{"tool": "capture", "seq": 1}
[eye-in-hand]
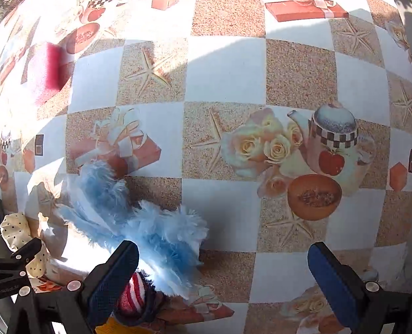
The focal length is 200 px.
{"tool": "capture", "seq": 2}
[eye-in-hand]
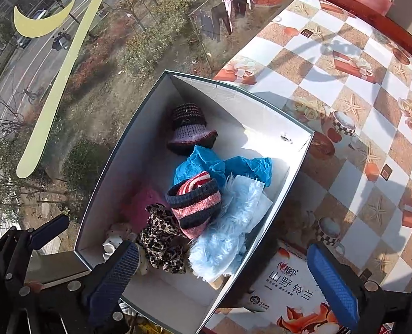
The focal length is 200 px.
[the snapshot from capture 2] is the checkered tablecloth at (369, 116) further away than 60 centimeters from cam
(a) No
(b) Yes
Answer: (a)
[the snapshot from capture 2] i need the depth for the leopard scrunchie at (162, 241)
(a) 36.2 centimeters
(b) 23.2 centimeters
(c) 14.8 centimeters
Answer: (b)
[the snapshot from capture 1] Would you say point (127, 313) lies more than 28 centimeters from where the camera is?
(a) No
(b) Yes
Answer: (a)
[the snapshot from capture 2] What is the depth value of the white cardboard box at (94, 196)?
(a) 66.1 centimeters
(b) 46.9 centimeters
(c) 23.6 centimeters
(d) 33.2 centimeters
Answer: (c)
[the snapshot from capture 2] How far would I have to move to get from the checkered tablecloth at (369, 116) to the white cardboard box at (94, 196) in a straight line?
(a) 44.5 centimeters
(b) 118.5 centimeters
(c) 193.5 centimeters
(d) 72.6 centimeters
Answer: (a)
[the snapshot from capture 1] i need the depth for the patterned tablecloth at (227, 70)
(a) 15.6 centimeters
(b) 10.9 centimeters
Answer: (a)
